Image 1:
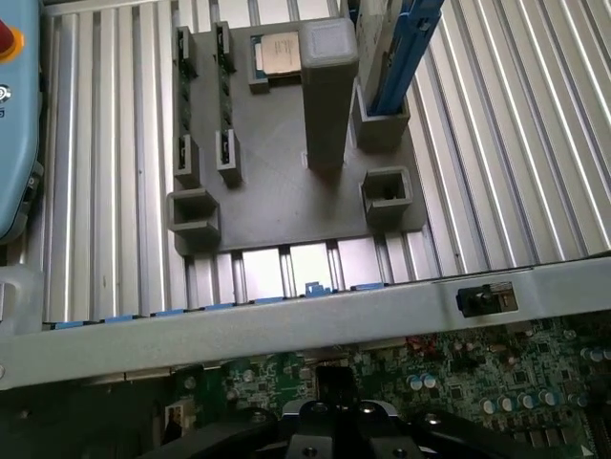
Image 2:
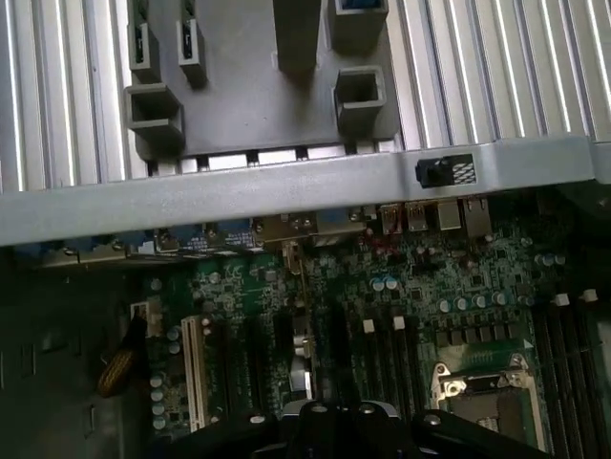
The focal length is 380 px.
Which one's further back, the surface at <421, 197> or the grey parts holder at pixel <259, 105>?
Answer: The grey parts holder at pixel <259, 105>
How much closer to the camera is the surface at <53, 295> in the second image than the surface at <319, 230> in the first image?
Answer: 12.8 centimetres
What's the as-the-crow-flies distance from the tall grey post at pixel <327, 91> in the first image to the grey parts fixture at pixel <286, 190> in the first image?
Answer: Roughly 11.8 centimetres
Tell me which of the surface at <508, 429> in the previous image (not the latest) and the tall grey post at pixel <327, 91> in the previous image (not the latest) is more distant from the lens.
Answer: The surface at <508, 429> in the previous image (not the latest)
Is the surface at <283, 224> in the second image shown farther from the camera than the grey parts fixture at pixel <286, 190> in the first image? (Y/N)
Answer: N
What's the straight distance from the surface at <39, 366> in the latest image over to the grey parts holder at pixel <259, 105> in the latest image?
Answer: Roughly 22.4 centimetres
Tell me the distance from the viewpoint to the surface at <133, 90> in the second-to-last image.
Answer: Roughly 35.7 centimetres
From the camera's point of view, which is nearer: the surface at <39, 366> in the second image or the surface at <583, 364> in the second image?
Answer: The surface at <39, 366> in the second image
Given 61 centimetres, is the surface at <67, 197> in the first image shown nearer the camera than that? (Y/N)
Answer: Y
